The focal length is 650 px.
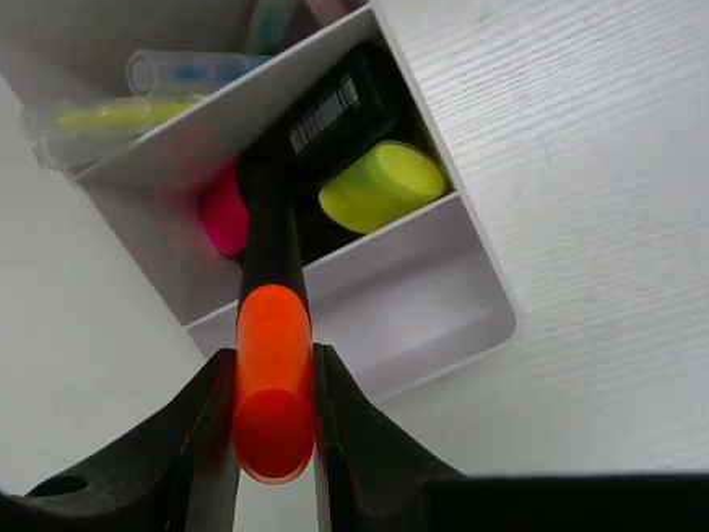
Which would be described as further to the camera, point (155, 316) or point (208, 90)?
point (155, 316)

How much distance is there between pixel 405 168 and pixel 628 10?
0.446 feet

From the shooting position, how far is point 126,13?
181 mm

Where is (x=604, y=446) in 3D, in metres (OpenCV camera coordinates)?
(0.100, 0.073, 0.266)

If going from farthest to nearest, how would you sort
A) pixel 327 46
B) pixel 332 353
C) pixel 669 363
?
pixel 669 363 → pixel 327 46 → pixel 332 353

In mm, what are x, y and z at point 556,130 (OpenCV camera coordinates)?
(80, -54, 264)

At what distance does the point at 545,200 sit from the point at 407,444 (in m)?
0.196

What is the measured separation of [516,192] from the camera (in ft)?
0.875

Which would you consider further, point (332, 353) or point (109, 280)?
point (109, 280)

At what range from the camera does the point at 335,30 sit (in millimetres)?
163

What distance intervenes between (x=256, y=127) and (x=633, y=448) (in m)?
0.195

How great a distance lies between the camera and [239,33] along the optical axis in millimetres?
215

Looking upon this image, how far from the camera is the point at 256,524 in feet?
0.945

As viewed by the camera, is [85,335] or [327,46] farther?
[85,335]

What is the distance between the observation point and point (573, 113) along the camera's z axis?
0.263m

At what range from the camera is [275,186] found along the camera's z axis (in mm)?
206

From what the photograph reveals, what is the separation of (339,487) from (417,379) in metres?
0.134

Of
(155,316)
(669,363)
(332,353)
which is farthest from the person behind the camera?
(155,316)

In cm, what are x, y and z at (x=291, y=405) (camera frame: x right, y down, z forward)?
(-1.1, 2.5, 11.5)

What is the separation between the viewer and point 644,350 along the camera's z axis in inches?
10.35

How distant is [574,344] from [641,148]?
3.18 inches

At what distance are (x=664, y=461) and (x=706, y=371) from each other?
39 mm

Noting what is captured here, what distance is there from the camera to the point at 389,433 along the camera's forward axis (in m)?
0.093
